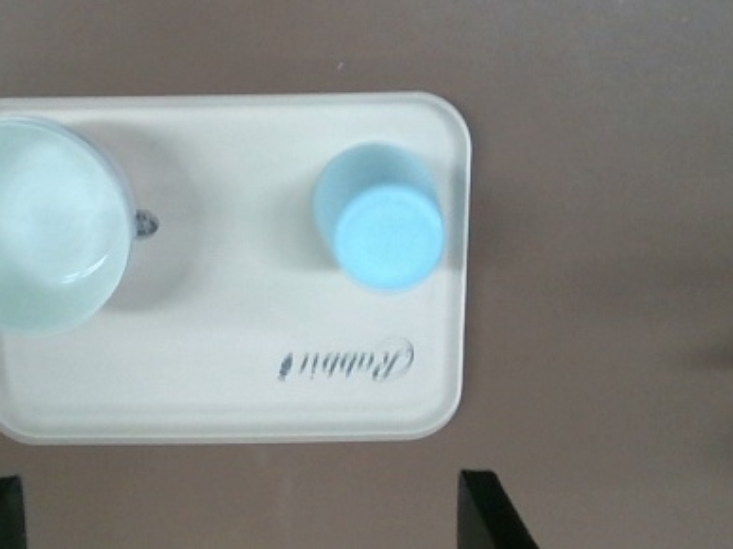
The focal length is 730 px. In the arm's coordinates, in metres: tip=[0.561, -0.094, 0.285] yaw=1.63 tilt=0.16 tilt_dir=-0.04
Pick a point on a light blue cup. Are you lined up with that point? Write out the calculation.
Light blue cup: pixel (380, 219)
Spot straight below the gripper: (281, 196)
Error right in the image ≈ 0.051 m
Error up in the image ≈ 0.008 m (as if seen from straight overhead; perspective puts the point's pixel below the landing spot)
Image right, in the arm's axes = (cos(yaw), sin(yaw)) = (cos(1.63), sin(1.63)) = (-0.059, 0.998)
Image up, in the arm's axes = (-sin(yaw), cos(yaw)) = (-0.998, -0.059)
Move = error right × image right + error up × image up = 0.051 × (-0.059, 0.998) + 0.008 × (-0.998, -0.059) = (-0.011, 0.050) m
Goal = tip + move = (0.561, -0.094) + (-0.011, 0.050) = (0.550, -0.044) m
Length of the move = √((-0.011)² + 0.050²) = 0.051 m
Lined up (within 0.02 m)? 0.051 ≥ 0.02, so no
